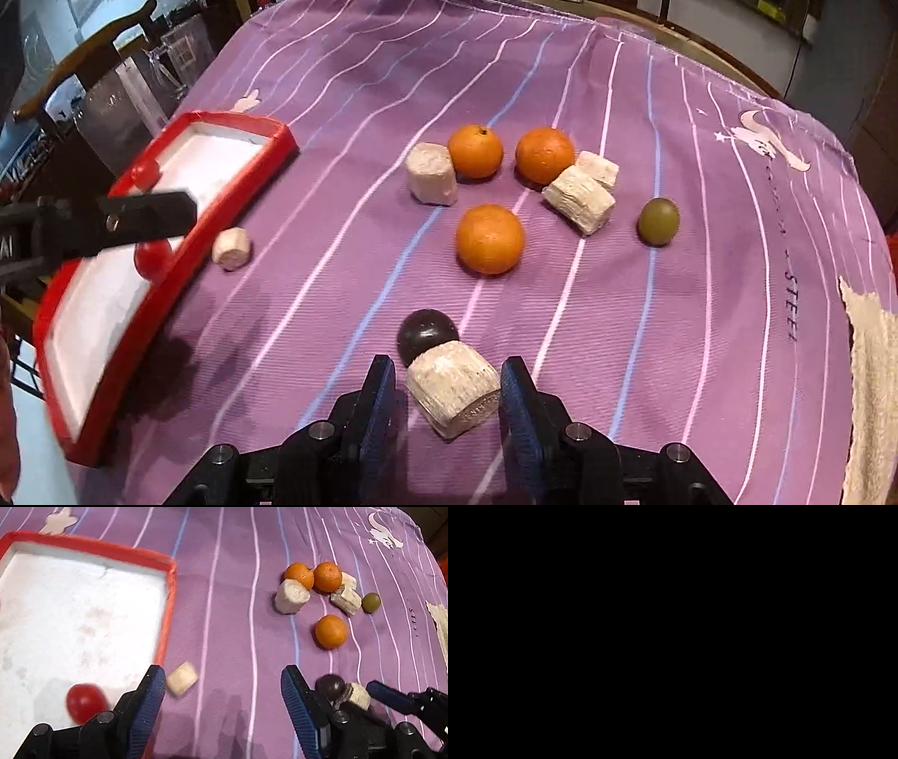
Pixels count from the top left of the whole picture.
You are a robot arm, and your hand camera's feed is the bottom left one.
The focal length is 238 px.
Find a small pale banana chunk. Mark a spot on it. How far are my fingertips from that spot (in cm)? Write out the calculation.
Where the fingertips would meet: pixel (223, 668), depth ≈ 13.1 cm
Small pale banana chunk: pixel (181, 679), depth ≈ 16.1 cm
Ahead = object depth - fingertip depth = 16.1 - 13.1 = 3.0 cm
Right of the fingertips ≈ -3.0 cm
Down from the fingertips ≈ 1.7 cm
Total distance = √(ahead² + right² + down²) = √(3.0² + (-3.0)² + 1.7²) = 4.6 cm
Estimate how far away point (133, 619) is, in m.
0.192
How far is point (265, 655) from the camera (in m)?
0.209
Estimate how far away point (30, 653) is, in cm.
14.9
